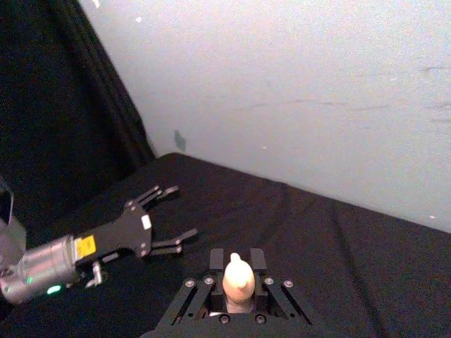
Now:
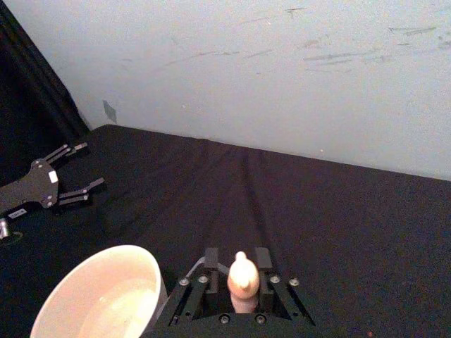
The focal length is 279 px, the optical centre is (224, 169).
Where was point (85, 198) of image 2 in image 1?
[178, 250]
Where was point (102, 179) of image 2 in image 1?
[196, 230]
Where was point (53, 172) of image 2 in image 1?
[146, 216]
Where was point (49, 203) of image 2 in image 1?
[143, 252]
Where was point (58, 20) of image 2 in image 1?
[145, 55]
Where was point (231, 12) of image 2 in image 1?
[345, 64]
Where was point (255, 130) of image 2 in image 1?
[348, 183]
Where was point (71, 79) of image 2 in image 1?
[146, 108]
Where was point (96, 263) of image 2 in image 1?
hidden
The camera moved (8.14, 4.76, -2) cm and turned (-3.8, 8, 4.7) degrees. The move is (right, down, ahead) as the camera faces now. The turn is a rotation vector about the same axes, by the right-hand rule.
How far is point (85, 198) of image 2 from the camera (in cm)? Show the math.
In image 1: (178, 250)
Lens distortion: small
Corrected for the turn = (178, 250) rotated by (3.8, -8, -4.7) degrees = (144, 238)
Parallax in x = 144 - 85 = 59 px
Pixels from centre = 144 - 224 = -80 px
Depth = (focal length * move right - pixels from centre * move ahead) / parallax = (279 * 8.14 - (-80) * (-2)) / 59 = (2271.06 - 160) / 59 = 2111.06 / 59 = 35.8 cm
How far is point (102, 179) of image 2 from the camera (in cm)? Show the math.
In image 1: (196, 230)
Lens distortion: small
Corrected for the turn = (196, 230) rotated by (3.8, -8, -4.7) degrees = (161, 216)
Parallax in x = 161 - 102 = 59 px
Pixels from centre = 161 - 224 = -63 px
Depth = (focal length * move right - pixels from centre * move ahead) / parallax = (279 * 8.14 - (-63) * (-2)) / 59 = (2271.06 - 126) / 59 = 2145.06 / 59 = 36.4 cm
